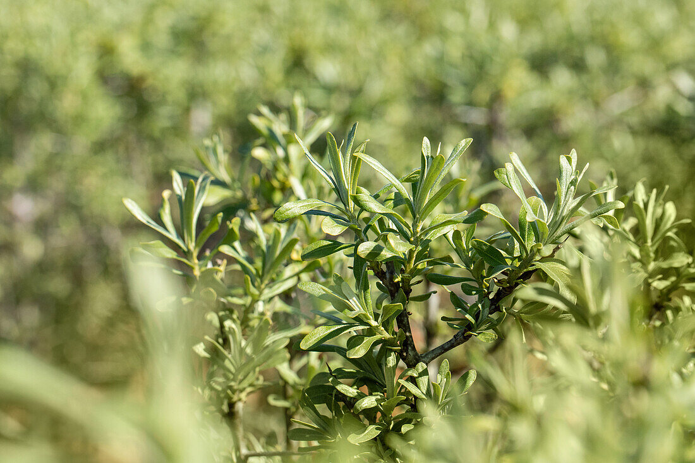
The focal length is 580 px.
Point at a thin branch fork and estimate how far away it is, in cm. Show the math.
Position in the image: (467, 335)
Endpoints: (424, 363), (534, 270)
Apparent size = √((534 - 424)² + (363 - 270)²) = 144 px
Real size ≈ 9.0 cm
Distance = focal length × real size / apparent size = 580 × 9.0 / 144 = 36.2 cm
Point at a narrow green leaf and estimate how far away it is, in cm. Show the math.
Position in the image: (586, 218)
Endpoints: (548, 240), (620, 201)
Apparent size = √((620 - 548)² + (240 - 201)²) = 82 px
Real size ≈ 4.9 cm
Distance = focal length × real size / apparent size = 580 × 4.9 / 82 = 34.7 cm
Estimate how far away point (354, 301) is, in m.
0.364
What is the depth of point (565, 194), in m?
0.360
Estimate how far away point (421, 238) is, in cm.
36.5
